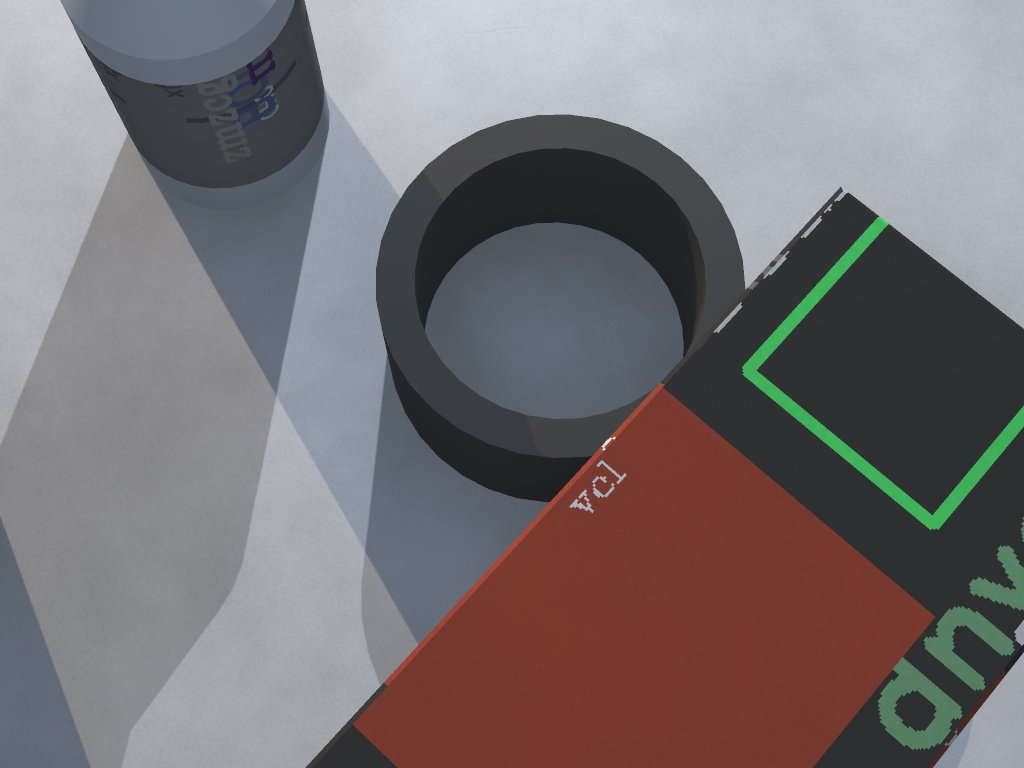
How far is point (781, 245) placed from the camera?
429mm

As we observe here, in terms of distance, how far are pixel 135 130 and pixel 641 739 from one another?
0.271 m

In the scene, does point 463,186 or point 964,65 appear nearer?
point 463,186

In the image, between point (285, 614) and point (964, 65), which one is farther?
point (964, 65)

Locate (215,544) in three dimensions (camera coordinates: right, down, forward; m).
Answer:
(-0.083, 0.045, 0.400)

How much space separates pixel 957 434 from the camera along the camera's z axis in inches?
7.82

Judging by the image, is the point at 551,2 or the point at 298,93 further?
the point at 551,2

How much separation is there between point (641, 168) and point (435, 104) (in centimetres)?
8.8

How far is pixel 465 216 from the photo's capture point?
1.322ft

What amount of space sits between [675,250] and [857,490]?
0.694ft

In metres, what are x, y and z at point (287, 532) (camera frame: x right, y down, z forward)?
(-0.063, 0.042, 0.401)

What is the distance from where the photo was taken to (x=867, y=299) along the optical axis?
0.205m

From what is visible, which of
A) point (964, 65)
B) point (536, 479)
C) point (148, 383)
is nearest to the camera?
point (536, 479)

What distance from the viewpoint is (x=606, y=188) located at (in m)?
0.402

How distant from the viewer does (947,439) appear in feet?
0.651

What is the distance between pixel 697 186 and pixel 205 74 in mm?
131

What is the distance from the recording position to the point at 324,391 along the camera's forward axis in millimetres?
414

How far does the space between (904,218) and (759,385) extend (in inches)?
9.89

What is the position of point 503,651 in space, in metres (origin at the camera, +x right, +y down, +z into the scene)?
(-0.001, 0.035, 0.189)

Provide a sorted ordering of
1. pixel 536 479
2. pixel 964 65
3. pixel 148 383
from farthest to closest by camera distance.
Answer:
pixel 964 65 → pixel 148 383 → pixel 536 479

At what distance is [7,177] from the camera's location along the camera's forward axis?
434 mm

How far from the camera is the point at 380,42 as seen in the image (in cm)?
44.9

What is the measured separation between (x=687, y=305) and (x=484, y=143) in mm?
74
